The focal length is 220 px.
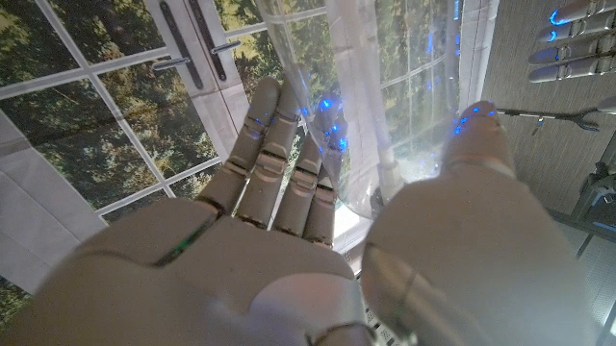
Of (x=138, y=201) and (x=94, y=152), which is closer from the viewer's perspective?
(x=94, y=152)

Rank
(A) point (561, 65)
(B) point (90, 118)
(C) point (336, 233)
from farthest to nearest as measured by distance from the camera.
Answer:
1. (C) point (336, 233)
2. (B) point (90, 118)
3. (A) point (561, 65)

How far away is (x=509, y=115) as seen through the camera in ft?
5.248

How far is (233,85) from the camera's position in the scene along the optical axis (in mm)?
441

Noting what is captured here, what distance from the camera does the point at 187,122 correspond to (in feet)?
1.395

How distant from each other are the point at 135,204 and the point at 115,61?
0.783ft

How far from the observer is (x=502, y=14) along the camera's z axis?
1.414 m

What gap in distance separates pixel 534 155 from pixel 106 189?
2.327 meters

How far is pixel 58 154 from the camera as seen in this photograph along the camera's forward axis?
1.155ft

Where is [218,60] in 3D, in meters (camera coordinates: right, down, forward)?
(-0.180, -0.214, 0.413)

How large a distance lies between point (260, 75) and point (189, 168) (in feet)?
0.781

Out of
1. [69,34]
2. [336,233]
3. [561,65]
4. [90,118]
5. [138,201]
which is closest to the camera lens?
[561,65]

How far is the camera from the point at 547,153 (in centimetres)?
150.6

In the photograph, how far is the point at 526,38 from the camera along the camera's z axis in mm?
1372

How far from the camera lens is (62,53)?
318 mm

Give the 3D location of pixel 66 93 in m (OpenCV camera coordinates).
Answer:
(-0.379, -0.125, 0.334)

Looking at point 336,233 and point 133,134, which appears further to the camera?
point 336,233

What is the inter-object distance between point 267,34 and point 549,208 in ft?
7.424

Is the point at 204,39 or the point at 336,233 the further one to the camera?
the point at 336,233

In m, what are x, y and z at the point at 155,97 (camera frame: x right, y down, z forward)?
(-0.281, -0.138, 0.388)

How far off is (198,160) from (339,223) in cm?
47.2

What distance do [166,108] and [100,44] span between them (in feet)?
0.366

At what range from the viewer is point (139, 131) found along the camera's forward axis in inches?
15.48
